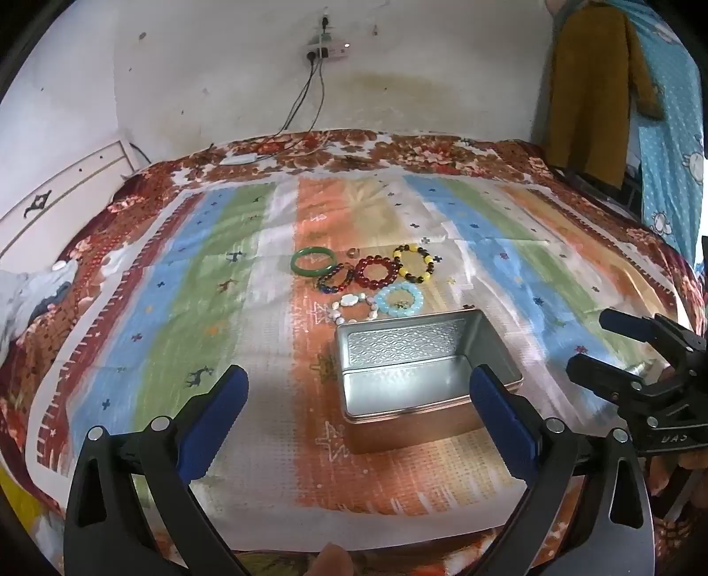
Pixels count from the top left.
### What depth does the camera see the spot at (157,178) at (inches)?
29.6

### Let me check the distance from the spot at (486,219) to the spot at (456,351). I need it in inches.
16.9

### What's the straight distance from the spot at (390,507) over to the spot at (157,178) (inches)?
45.3

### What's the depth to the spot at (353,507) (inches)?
6.2

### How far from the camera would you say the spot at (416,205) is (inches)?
23.5

